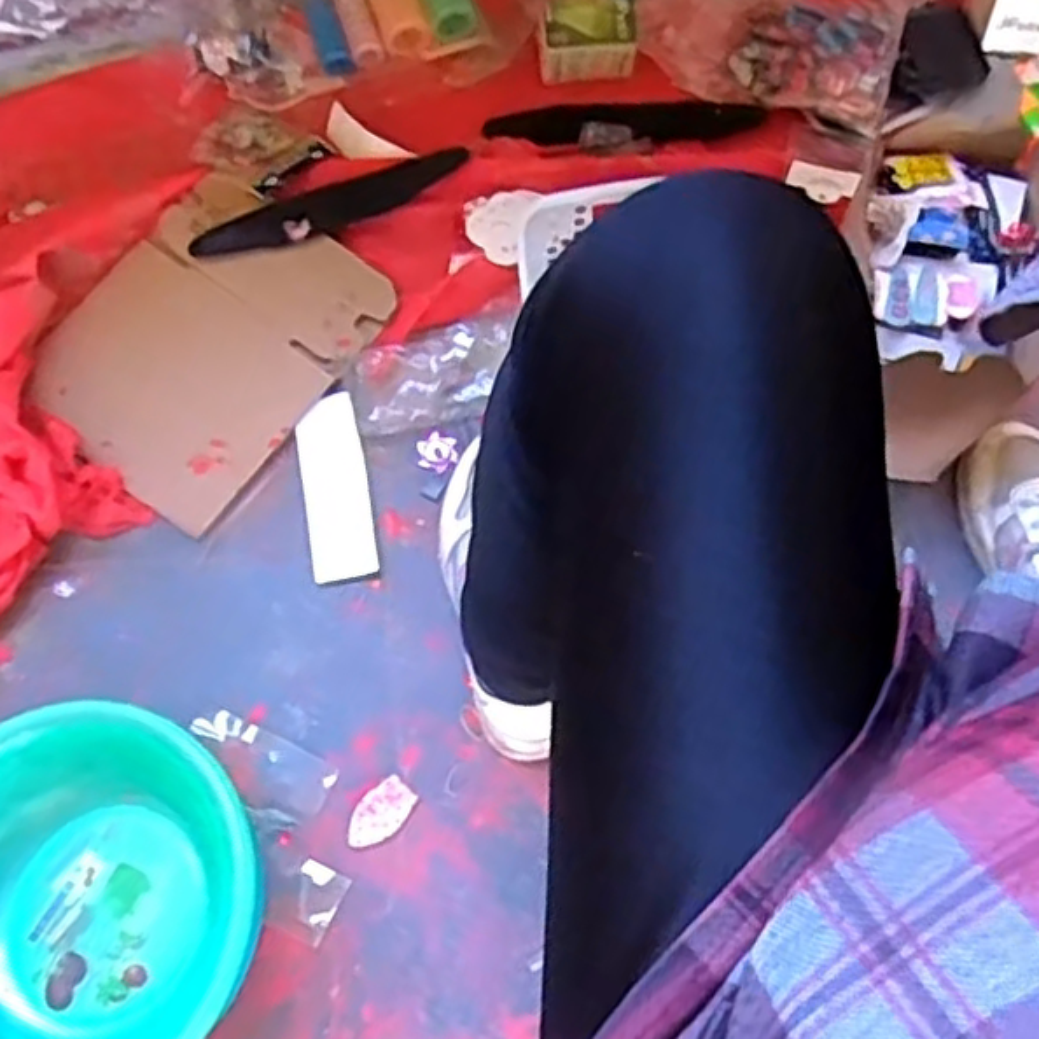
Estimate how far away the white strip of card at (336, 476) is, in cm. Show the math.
Edge pixels: (323, 397), (348, 582)
Physical size ≈ 14.6 cm
Size in the image = sqrt((348 - 323)^2 + (582 - 397)^2) = 187 px
Focal length ≈ 1040 px
Depth = focal length * physical size / size in the image = 1040 * 14.6 / 187 = 81.2 cm
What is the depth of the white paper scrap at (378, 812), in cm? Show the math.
Edge pixels: (408, 786), (348, 846)
Physical size ≈ 6.1 cm
Size in the image = sqrt((408 - 348)^2 + (846 - 786)^2) = 85 px
Depth = focal length * physical size / size in the image = 1040 * 6.1 / 85 = 74.6 cm
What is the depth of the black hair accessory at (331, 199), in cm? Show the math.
Edge pixels: (188, 249), (464, 164)
Physical size ≈ 24.1 cm
Size in the image = sqrt((464 - 188)^2 + (249 - 164)^2) = 289 px
Depth = focal length * physical size / size in the image = 1040 * 24.1 / 289 = 86.7 cm
